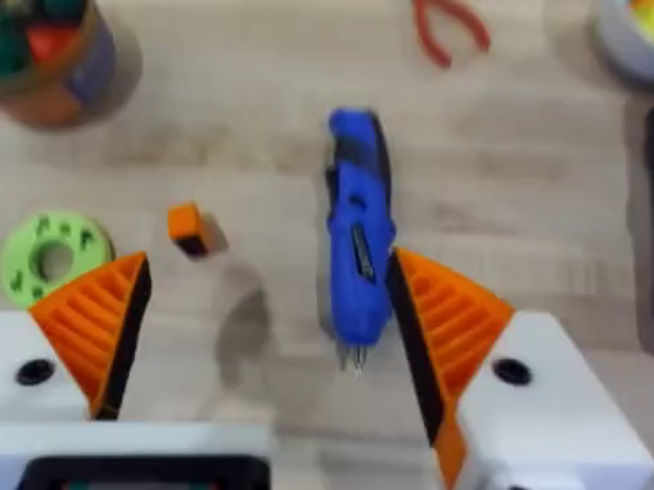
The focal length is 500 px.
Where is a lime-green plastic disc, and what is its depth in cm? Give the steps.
Location: (56, 229)
Edge pixels: (0, 279), (96, 224)
Span in the image = sqrt((96 - 0)^2 + (279 - 224)^2) = 111 px
Real span ≈ 8.8 cm
Depth = focal length * real span / span in the image = 500 * 8.8 / 111 = 39.6 cm
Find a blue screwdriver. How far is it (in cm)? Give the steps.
Location: (361, 229)
Edge pixels: (357, 108), (364, 363)
Span in the image = sqrt((364 - 357)^2 + (363 - 108)^2) = 255 px
Real span ≈ 21.0 cm
Depth = focal length * real span / span in the image = 500 * 21.0 / 255 = 41.2 cm
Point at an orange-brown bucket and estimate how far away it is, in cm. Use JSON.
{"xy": [47, 95], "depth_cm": 39.4}
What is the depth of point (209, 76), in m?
0.47
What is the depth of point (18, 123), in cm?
45.9
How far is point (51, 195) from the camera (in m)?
0.44
